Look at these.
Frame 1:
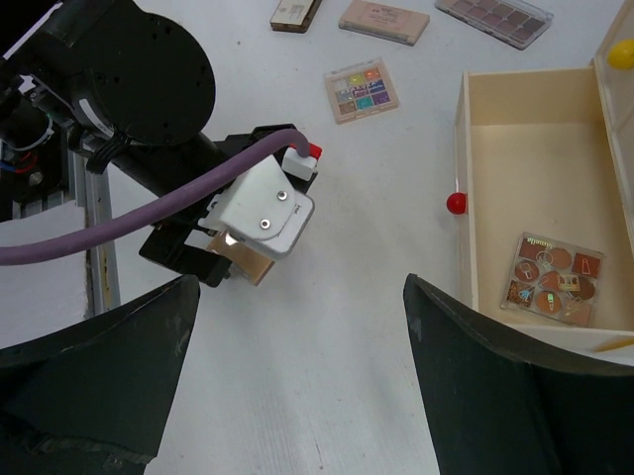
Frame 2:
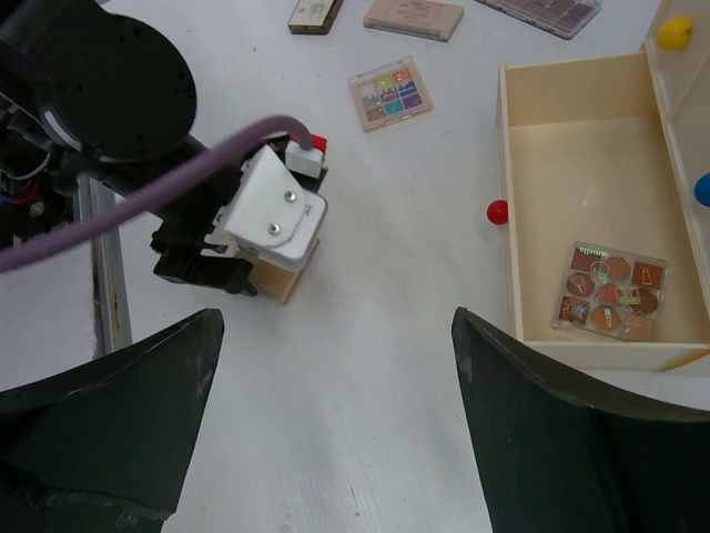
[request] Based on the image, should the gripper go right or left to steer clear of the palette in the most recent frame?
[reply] left
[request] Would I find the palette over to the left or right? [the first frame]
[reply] right
